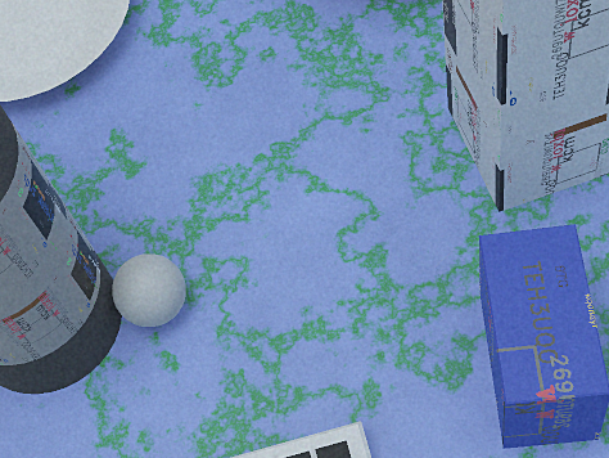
Operator: From this vantage point, how far off is the ball at pixel column 149, row 290?
Robot: roughly 0.559m
Operator: Quick one: depth of the plate at pixel column 32, row 10?
Robot: roughly 0.721m
Operator: How far is the box at pixel column 542, row 337 from where the picture was taken?
Robot: roughly 0.487m
Operator: Guess how far the spot at column 4, row 192 is from the lens.
Robot: roughly 0.455m
